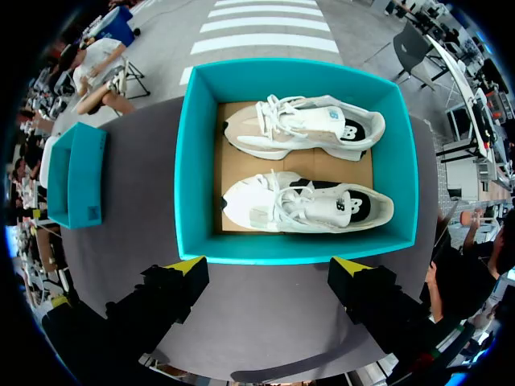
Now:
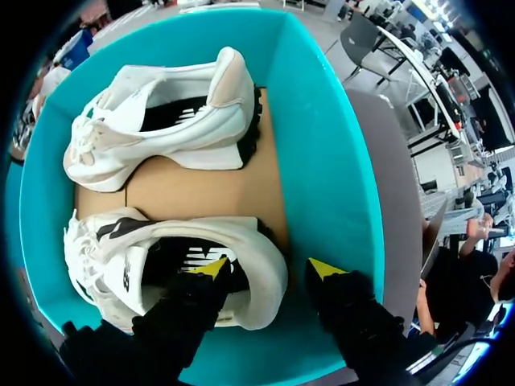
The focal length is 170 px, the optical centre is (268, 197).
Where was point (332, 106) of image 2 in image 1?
[410, 154]
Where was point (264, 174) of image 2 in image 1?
[365, 166]
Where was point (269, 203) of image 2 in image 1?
[366, 182]
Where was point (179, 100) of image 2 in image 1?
hidden
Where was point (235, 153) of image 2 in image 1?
[359, 155]
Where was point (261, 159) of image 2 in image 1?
[364, 159]
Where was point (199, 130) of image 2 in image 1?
[362, 147]
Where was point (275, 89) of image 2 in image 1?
hidden
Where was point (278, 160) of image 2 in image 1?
[372, 160]
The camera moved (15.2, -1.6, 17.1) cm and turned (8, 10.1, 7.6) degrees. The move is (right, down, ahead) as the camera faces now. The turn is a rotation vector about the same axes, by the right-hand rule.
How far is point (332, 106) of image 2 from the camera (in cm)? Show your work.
Match in image 1: (410, 154)
Lens distortion: too large to triangulate
Estimated depth: about 8.4 cm
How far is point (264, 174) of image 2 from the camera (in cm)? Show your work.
Match in image 1: (365, 166)
Lens distortion: too large to triangulate
Estimated depth: about 20.1 cm
